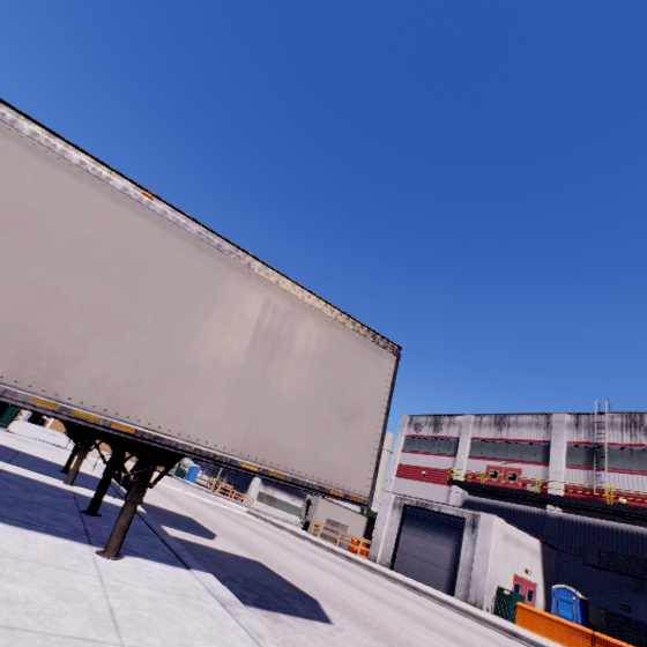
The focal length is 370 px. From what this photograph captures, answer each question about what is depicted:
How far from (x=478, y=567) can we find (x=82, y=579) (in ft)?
77.5

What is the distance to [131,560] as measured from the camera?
13.0 ft

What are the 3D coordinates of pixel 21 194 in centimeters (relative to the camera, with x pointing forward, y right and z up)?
(389, -320, 135)

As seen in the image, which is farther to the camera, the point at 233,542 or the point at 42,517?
the point at 233,542

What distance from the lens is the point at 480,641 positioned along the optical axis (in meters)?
10.1

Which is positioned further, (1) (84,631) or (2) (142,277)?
(2) (142,277)

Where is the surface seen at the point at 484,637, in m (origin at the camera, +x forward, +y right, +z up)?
(11.40, 5.11, -9.99)

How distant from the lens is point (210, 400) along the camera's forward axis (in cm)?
461

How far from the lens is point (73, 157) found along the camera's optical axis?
427 centimetres

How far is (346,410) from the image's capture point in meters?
5.87

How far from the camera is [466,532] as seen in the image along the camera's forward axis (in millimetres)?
22239

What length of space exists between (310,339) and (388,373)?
1.76 meters

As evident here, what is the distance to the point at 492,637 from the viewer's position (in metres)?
12.2

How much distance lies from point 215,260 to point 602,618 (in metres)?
30.7

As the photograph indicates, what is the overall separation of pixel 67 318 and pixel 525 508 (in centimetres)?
3323

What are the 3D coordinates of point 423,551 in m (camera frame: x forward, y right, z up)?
(23.84, 6.56, -15.10)

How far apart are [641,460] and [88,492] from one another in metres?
31.5

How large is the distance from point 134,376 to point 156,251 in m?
1.57

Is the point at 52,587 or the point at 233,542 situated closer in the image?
the point at 52,587

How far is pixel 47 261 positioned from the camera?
3900 mm

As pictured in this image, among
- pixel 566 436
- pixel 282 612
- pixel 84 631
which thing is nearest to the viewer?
pixel 84 631

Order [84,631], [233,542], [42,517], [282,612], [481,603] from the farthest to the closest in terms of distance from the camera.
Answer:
1. [481,603]
2. [233,542]
3. [282,612]
4. [42,517]
5. [84,631]

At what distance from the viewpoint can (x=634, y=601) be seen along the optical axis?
21022 mm
